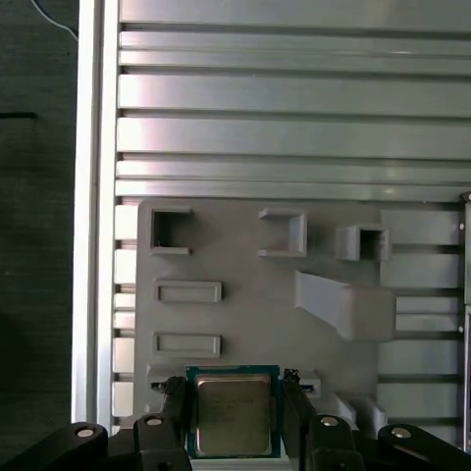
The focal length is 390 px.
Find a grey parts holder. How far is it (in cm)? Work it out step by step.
Pixel: (362, 313)
Endpoints: (339, 333), (348, 284)
Size in the image = sqrt((348 - 339)^2 + (333 - 284)^2) = 50 px
Physical size: about 2.8 cm
Distance from the camera = focal length * physical size / size in the image = 390 * 2.8 / 50 = 21.8 cm
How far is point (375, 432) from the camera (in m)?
0.31
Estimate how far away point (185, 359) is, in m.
0.34
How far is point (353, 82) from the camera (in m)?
0.36
